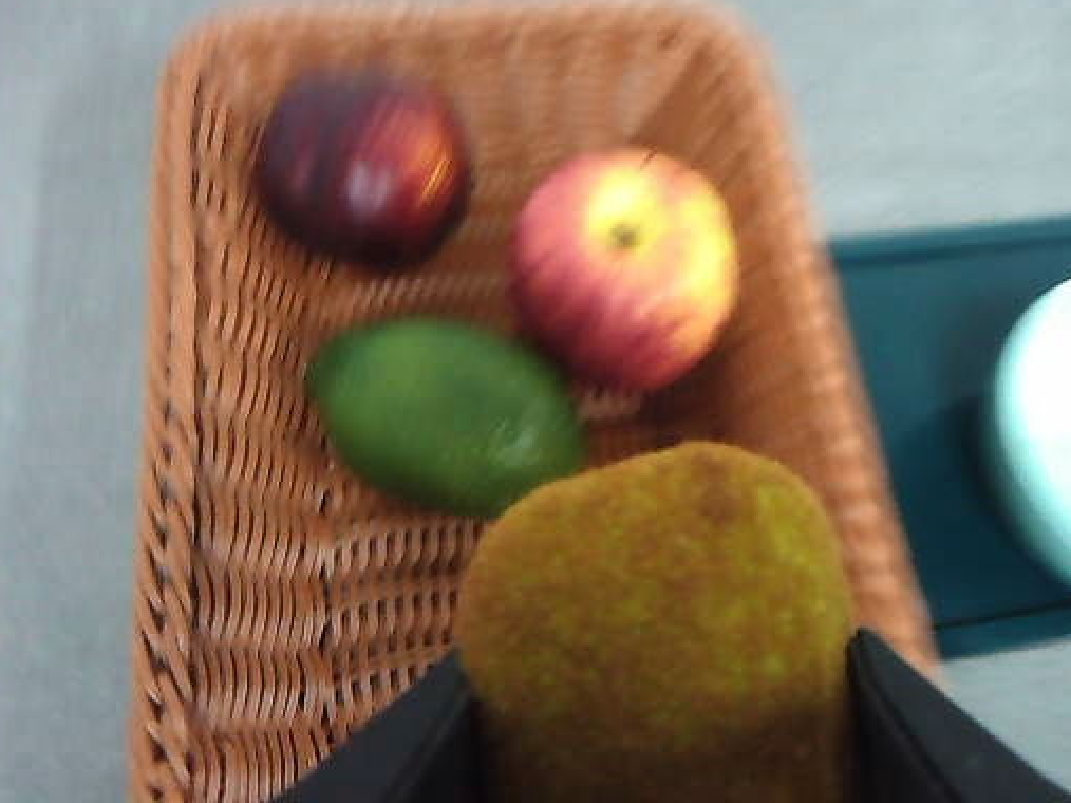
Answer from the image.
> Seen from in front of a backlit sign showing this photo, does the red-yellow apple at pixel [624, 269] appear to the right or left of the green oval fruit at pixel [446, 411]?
right
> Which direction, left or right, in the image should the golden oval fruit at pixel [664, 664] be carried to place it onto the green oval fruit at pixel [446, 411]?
left
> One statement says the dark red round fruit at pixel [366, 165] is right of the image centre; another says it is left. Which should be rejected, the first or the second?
the first
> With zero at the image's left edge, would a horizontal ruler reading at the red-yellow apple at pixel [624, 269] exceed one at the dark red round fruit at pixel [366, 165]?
yes
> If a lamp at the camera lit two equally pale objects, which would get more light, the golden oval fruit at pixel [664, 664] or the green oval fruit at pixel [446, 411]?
the golden oval fruit
